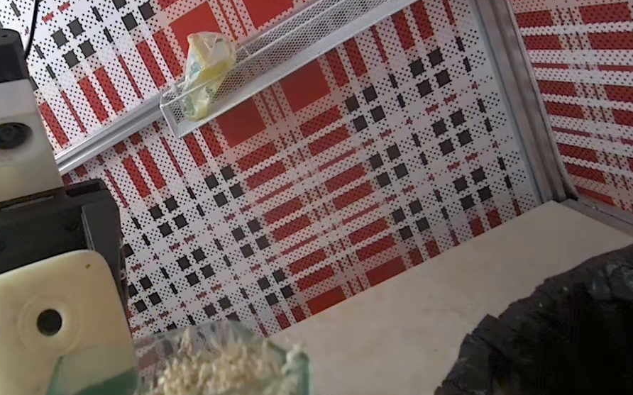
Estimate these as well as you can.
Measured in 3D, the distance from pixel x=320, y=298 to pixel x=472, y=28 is 48 cm.
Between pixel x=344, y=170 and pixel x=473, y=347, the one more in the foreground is pixel x=473, y=347.
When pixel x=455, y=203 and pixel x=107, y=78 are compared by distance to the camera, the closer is pixel x=107, y=78.
